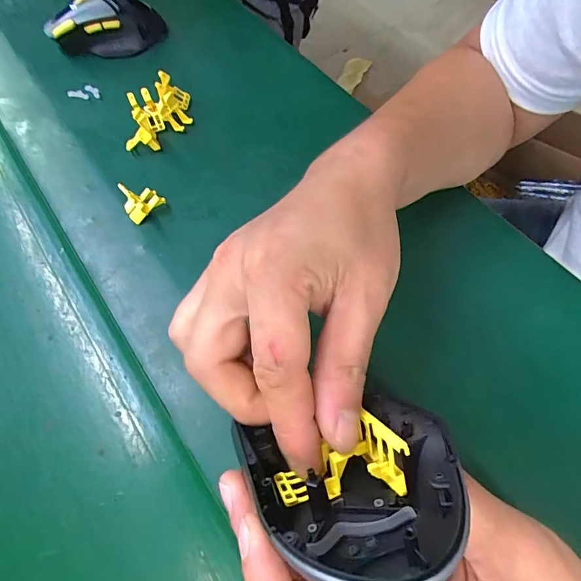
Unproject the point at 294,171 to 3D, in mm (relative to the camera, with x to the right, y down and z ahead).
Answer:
(3, -106, 347)

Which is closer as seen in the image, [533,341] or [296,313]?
[296,313]

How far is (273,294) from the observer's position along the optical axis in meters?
0.157

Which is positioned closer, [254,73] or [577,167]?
[254,73]

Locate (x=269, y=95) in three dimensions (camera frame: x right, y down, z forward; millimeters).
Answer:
(-21, -194, 389)

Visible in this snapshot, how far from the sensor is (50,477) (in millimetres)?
689

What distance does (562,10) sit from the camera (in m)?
0.250

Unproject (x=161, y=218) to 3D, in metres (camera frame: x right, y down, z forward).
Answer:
(-0.105, -0.058, 0.320)

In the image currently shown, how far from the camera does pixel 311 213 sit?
174mm

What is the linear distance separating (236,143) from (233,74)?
0.282 ft

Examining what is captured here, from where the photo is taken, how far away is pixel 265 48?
408 millimetres

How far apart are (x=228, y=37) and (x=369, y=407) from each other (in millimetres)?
408

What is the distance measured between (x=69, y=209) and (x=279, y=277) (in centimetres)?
24.8

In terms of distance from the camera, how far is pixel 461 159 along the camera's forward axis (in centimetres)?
29.4

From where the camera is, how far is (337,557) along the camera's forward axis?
146mm

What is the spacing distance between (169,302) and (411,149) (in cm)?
19.4

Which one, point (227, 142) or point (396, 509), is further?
point (227, 142)

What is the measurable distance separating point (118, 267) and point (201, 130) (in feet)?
0.520

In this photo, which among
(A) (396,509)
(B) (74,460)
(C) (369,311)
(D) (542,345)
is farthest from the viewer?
(B) (74,460)

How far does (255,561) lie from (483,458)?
18.1cm

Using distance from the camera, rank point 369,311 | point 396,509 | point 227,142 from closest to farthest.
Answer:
point 396,509 < point 369,311 < point 227,142

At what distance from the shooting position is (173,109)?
1.182 feet

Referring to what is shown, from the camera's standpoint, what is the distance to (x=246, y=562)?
0.138 metres
